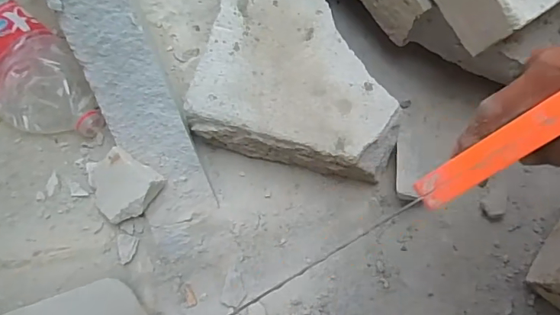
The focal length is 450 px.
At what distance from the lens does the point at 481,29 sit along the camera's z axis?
1.344 feet

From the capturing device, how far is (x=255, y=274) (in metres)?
0.496

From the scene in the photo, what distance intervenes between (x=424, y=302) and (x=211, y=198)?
0.847 feet

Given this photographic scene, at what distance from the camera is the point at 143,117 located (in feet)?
1.611

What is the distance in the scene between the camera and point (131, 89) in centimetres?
48.6

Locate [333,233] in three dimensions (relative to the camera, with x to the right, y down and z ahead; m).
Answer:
(0.060, 0.086, 0.511)

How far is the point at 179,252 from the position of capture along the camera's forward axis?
497 mm

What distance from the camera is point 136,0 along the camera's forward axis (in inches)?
23.38

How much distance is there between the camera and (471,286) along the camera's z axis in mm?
494

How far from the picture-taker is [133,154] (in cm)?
49.6

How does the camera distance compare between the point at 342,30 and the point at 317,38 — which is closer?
the point at 317,38

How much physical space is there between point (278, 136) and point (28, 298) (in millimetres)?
310

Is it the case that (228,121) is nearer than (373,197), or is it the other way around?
(228,121)

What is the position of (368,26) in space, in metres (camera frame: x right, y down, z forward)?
(0.117, -0.173, 0.589)

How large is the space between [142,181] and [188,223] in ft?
0.218

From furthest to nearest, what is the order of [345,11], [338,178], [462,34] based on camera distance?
[345,11]
[338,178]
[462,34]

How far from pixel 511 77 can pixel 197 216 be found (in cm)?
37.4

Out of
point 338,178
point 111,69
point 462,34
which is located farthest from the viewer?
point 338,178

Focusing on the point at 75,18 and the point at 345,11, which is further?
the point at 345,11

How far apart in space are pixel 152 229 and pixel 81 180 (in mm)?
106

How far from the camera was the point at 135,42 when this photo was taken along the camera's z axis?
47.1cm

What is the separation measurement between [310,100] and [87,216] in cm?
27.7

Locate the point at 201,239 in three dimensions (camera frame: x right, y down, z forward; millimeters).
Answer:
(-86, 90, 501)
